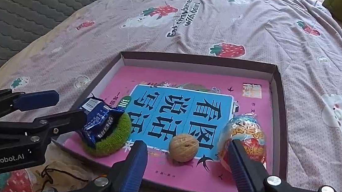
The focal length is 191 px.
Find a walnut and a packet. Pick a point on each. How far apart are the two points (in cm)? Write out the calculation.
Walnut: pixel (184, 147), depth: about 20.3 cm
Packet: pixel (99, 118), depth: about 22.3 cm
Difference in the image plane: about 11.2 cm
Depth difference = 22.3 - 20.3 = 2.0 cm
Distance = sqrt(difference in the image plane^2 + depth difference^2) = sqrt(11.2^2 + 2.0^2) = 11.4 cm
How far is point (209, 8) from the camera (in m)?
0.54
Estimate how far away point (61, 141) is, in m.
0.23
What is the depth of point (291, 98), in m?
0.28
